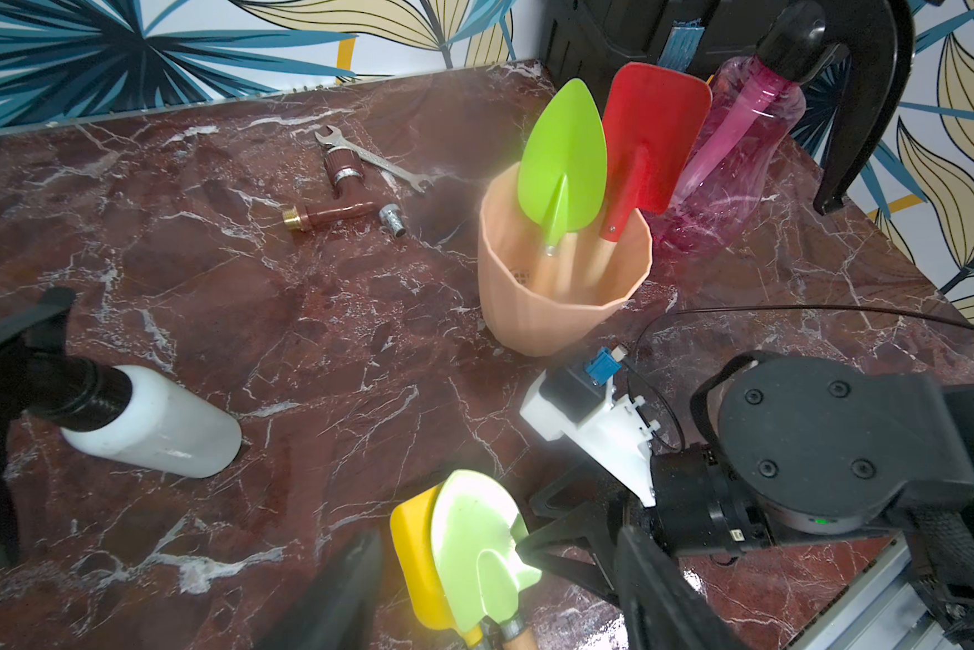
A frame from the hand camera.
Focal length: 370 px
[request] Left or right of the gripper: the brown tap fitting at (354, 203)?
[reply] left
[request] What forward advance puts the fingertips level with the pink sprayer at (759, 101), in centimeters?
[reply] approx. 31 centimeters
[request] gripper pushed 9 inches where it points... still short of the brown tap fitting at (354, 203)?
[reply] yes
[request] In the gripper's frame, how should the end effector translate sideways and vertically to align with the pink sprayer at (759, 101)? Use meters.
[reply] 0.22 meters to the right and 0.11 meters up
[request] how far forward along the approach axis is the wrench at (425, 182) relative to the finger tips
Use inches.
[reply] approx. 16 inches
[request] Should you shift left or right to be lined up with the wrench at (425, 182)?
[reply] left
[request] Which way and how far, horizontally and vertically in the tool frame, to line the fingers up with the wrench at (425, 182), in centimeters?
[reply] 8 centimeters to the left and 4 centimeters up
